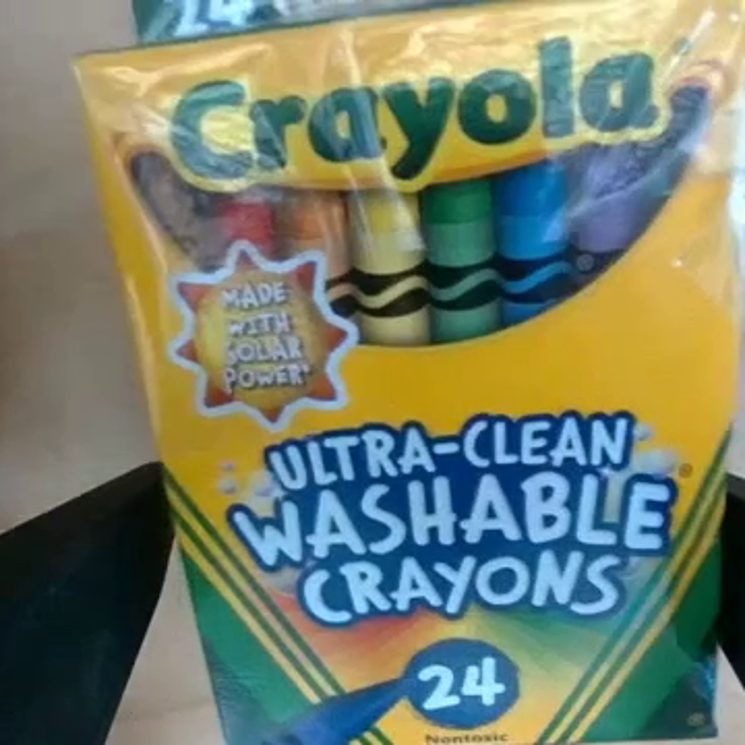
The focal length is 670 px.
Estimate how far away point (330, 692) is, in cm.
8.8
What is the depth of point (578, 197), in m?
0.070
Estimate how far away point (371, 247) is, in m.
0.072
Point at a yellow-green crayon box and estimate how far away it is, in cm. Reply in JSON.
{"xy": [443, 493], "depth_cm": 7.9}
